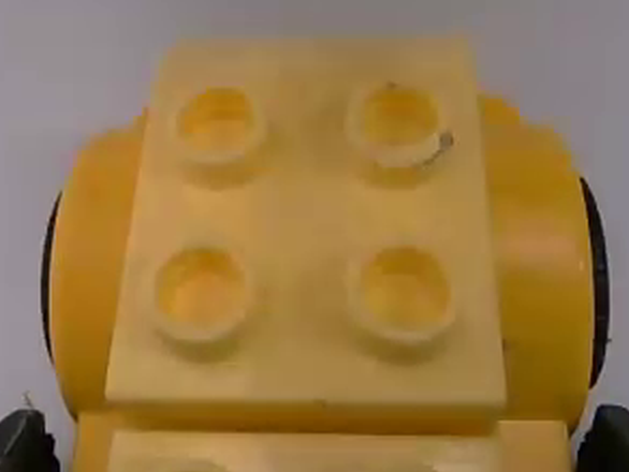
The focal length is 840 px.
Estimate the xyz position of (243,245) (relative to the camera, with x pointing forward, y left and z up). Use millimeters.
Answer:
(72, 6, -1)

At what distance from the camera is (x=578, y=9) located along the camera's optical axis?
137 mm

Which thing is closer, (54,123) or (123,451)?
(123,451)

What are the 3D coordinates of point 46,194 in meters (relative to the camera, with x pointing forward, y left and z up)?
(0.127, 0.041, 0.006)

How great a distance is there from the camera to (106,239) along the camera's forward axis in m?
0.082

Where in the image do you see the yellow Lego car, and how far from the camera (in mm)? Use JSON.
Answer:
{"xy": [301, 357], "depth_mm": 67}

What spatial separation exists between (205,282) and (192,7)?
0.271 ft

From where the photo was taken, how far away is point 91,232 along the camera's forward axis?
8.3cm

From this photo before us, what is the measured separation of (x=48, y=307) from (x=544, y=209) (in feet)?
0.166

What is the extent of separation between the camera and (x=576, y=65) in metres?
0.132

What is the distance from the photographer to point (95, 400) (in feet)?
0.270

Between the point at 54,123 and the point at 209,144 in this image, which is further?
the point at 54,123

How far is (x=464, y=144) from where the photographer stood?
76mm

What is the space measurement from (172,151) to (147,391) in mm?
22

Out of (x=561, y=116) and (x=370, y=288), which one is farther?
(x=561, y=116)

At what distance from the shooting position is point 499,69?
0.133 meters

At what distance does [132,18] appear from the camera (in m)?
0.141

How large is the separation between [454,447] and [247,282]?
0.068 ft
